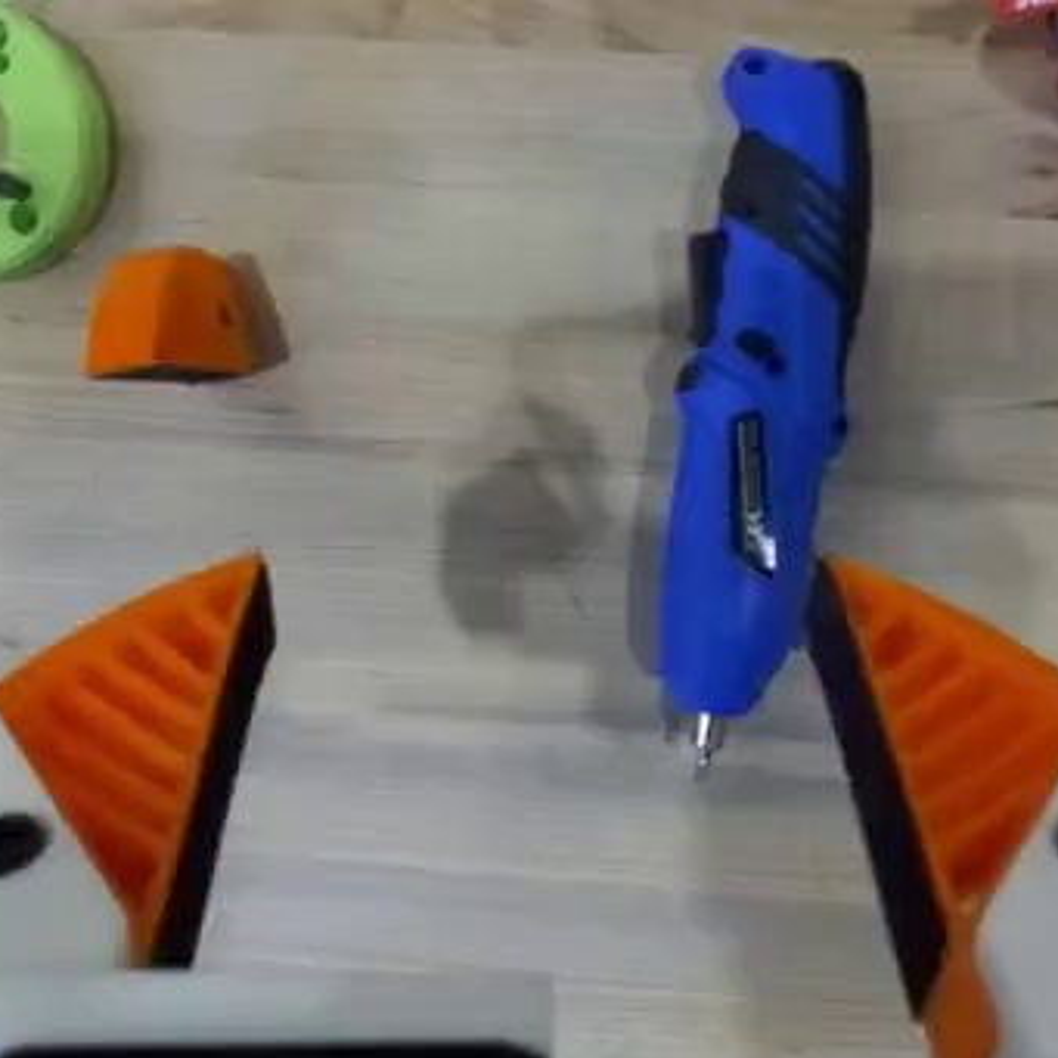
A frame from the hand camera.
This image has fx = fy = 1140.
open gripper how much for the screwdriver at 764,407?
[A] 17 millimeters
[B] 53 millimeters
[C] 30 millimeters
B
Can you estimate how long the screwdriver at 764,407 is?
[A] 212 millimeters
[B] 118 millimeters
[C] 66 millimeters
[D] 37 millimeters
A
